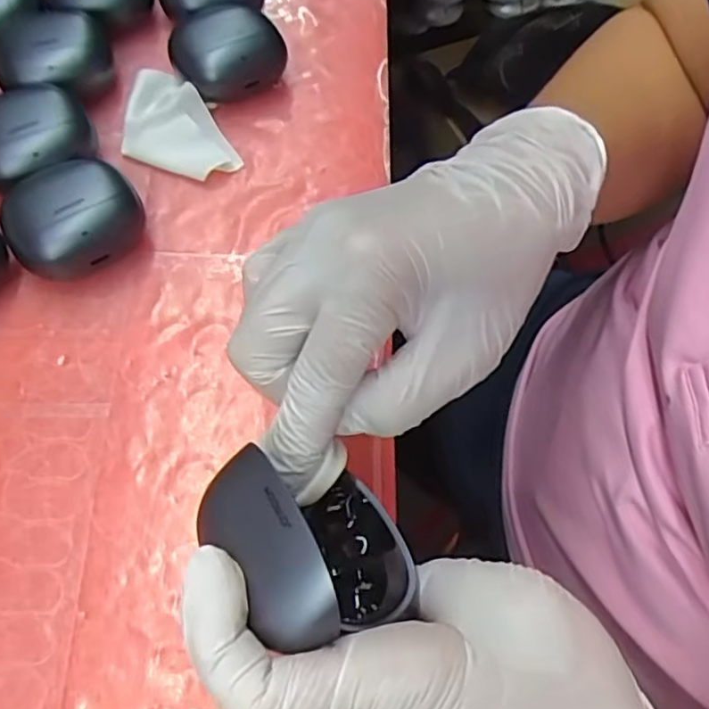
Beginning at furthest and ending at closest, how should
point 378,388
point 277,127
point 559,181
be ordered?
point 277,127, point 559,181, point 378,388

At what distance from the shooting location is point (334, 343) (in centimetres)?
18.8

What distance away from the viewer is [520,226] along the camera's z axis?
20.2cm

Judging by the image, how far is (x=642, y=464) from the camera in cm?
28.2

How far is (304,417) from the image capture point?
0.195 meters

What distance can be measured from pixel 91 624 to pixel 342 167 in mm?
236

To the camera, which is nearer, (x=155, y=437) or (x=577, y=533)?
(x=155, y=437)

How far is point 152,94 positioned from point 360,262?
0.726 feet

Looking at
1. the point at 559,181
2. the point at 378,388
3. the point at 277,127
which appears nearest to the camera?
the point at 378,388

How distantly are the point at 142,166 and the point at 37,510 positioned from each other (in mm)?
173

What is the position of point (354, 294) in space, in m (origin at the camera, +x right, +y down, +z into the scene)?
(0.000, -0.017, 0.184)

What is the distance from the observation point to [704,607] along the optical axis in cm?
26.8

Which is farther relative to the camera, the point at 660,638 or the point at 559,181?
the point at 660,638

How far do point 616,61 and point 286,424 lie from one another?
10.03 inches

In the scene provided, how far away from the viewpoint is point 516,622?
0.175m

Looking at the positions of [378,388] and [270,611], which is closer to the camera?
[270,611]

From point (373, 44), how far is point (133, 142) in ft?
0.492

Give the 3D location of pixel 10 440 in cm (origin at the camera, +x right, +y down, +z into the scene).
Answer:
(-14.0, 3.5, 27.0)

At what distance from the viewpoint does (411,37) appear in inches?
44.99

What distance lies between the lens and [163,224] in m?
0.320

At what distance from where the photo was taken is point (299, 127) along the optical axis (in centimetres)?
34.9

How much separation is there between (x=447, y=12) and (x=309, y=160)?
3.205ft

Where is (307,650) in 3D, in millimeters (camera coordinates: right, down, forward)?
(-12, 76, 173)
